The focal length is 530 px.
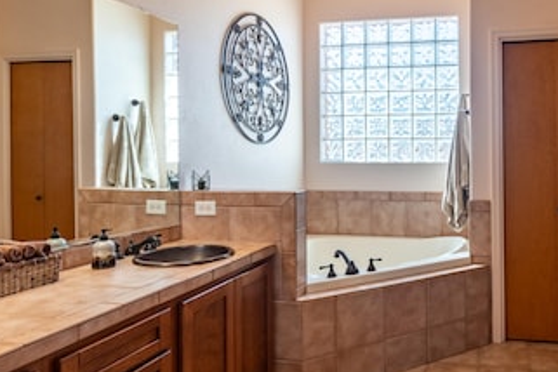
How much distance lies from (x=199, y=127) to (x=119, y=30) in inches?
32.3

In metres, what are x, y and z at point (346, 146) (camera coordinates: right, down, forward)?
(0.61, -0.35, 4.63)

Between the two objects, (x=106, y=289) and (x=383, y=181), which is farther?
(x=383, y=181)

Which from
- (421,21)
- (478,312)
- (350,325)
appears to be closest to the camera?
(350,325)

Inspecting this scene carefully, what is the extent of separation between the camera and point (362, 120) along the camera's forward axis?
4573 mm

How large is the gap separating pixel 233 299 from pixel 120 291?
59 centimetres

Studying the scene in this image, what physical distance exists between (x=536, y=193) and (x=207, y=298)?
2.32m

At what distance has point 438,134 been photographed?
4326mm

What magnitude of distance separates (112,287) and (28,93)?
82 cm

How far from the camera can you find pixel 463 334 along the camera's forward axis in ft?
10.7

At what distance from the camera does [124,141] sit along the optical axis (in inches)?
102

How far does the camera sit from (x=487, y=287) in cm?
336

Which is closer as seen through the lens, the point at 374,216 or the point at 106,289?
the point at 106,289

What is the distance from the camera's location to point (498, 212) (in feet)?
11.0

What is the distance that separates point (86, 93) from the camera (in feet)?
7.80

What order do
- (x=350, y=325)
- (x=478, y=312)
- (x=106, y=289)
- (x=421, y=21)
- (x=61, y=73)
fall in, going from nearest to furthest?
(x=106, y=289) → (x=61, y=73) → (x=350, y=325) → (x=478, y=312) → (x=421, y=21)

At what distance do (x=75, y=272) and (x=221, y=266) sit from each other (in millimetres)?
554

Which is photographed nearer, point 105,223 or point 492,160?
point 105,223

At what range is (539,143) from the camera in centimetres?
331

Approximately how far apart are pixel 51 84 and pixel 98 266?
2.44 ft

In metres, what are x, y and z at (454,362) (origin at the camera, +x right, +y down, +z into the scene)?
(1.06, 1.06, 3.12)

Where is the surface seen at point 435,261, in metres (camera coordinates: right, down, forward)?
(0.99, 0.47, 3.25)

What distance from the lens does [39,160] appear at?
2192mm
